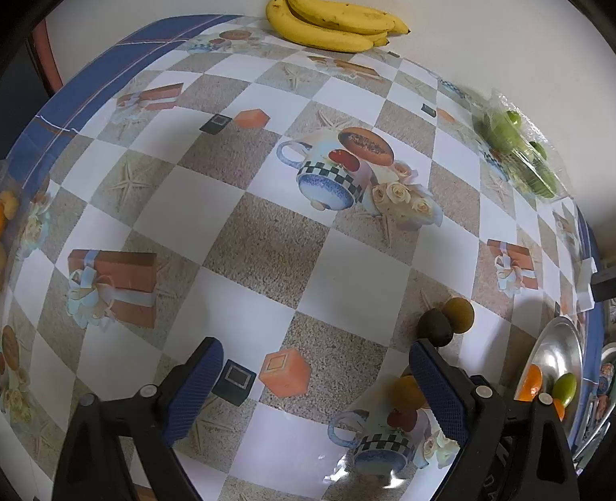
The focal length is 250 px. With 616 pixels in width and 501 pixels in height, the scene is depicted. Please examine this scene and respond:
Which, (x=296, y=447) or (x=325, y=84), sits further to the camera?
(x=325, y=84)

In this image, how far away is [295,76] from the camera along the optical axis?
8.72 inches

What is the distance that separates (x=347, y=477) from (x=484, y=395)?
119mm

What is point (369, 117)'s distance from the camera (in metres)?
0.214

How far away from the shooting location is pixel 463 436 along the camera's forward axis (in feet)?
0.161

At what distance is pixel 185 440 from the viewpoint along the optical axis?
0.105m

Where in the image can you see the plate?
[559, 348]

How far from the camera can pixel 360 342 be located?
0.145m

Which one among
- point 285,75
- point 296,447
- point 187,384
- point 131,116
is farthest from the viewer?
point 285,75

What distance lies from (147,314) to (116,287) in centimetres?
3.3

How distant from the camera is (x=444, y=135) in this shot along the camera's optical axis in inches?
9.07

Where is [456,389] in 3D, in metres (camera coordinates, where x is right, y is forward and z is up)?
(0.052, 0.065, -0.048)

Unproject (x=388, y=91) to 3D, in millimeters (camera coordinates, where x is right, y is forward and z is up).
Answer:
(94, 240, 193)

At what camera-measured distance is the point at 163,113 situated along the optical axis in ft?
0.598

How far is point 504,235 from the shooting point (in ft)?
0.656

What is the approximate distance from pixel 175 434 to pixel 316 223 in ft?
0.478

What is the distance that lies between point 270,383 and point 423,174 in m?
0.209

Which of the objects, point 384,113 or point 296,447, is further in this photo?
point 384,113
